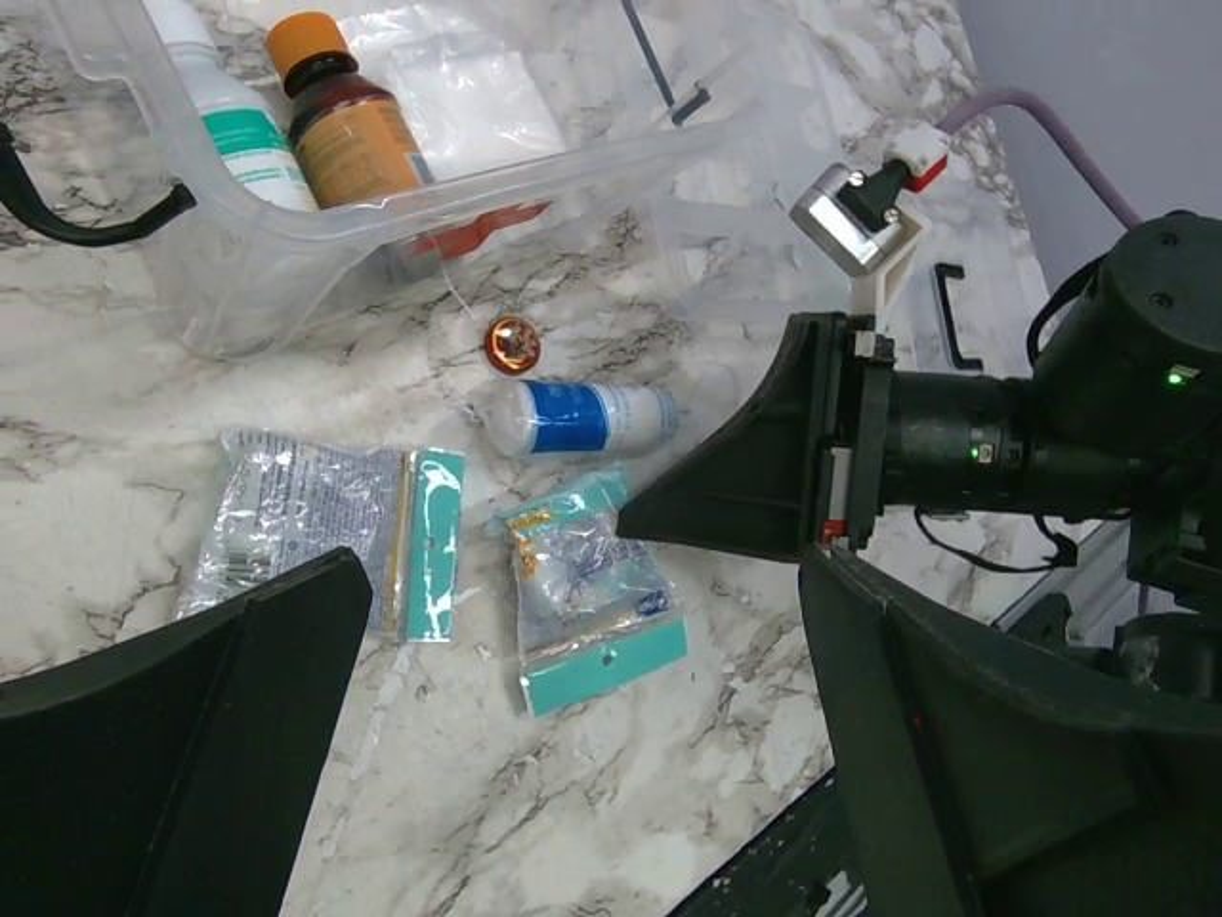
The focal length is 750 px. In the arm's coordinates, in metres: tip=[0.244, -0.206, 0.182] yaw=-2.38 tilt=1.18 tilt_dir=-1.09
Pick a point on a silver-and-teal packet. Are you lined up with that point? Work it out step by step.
Silver-and-teal packet: pixel (335, 528)
Spot straight below the gripper: (347, 600)
Error right in the image ≈ -0.011 m
Error up in the image ≈ 0.025 m
Image right, in the arm's axes = (cos(yaw), sin(yaw)) = (cos(-2.38), sin(-2.38)) = (-0.724, -0.690)
Image up, in the arm's axes = (-sin(yaw), cos(yaw)) = (0.690, -0.724)
Move = error right · image right + error up · image up = -0.011 · (-0.724, -0.690) + 0.025 · (0.690, -0.724) = (0.025, -0.011) m
Target = tip + move = (0.244, -0.206) + (0.025, -0.011) = (0.269, -0.217) m
Distance to move = √(0.025² + (-0.011)²) = 0.027 m
Lined up (within 0.02 m)? 0.027 ≥ 0.02, so no
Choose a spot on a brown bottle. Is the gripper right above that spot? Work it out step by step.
Brown bottle: pixel (346, 125)
Spot straight below the gripper: (347, 600)
Error right in the image ≈ -0.026 m
Error up in the image ≈ 0.167 m
Image right, in the arm's axes = (cos(yaw), sin(yaw)) = (cos(-2.38), sin(-2.38)) = (-0.724, -0.690)
Image up, in the arm's axes = (-sin(yaw), cos(yaw)) = (0.690, -0.724)
Move = error right · image right + error up · image up = -0.026 · (-0.724, -0.690) + 0.167 · (0.690, -0.724) = (0.134, -0.103) m
Target = tip + move = (0.244, -0.206) + (0.134, -0.103) = (0.378, -0.309) m
Distance to move = √(0.134² + (-0.103)²) = 0.169 m
Lined up (within 0.02 m)? 0.169 ≥ 0.02, so no
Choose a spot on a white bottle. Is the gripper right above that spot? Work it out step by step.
White bottle: pixel (230, 125)
Spot straight below the gripper: (347, 600)
Error right in the image ≈ -0.063 m
Error up in the image ≈ 0.150 m
Image right, in the arm's axes = (cos(yaw), sin(yaw)) = (cos(-2.38), sin(-2.38)) = (-0.724, -0.690)
Image up, in the arm's axes = (-sin(yaw), cos(yaw)) = (0.690, -0.724)
Move = error right · image right + error up · image up = -0.063 · (-0.724, -0.690) + 0.150 · (0.690, -0.724) = (0.149, -0.065) m
Target = tip + move = (0.244, -0.206) + (0.149, -0.065) = (0.393, -0.271) m
Distance to move = √(0.149² + (-0.065)²) = 0.163 m
Lined up (within 0.02 m)? 0.163 ≥ 0.02, so no
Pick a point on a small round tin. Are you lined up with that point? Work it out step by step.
Small round tin: pixel (512, 346)
Spot straight below the gripper: (347, 600)
Error right in the image ≈ 0.062 m
Error up in the image ≈ 0.113 m
Image right, in the arm's axes = (cos(yaw), sin(yaw)) = (cos(-2.38), sin(-2.38)) = (-0.724, -0.690)
Image up, in the arm's axes = (-sin(yaw), cos(yaw)) = (0.690, -0.724)
Move = error right · image right + error up · image up = 0.062 · (-0.724, -0.690) + 0.113 · (0.690, -0.724) = (0.033, -0.125) m
Target = tip + move = (0.244, -0.206) + (0.033, -0.125) = (0.277, -0.331) m
Distance to move = √(0.033² + (-0.125)²) = 0.129 m
Lined up (within 0.02 m)? 0.129 ≥ 0.02, so no
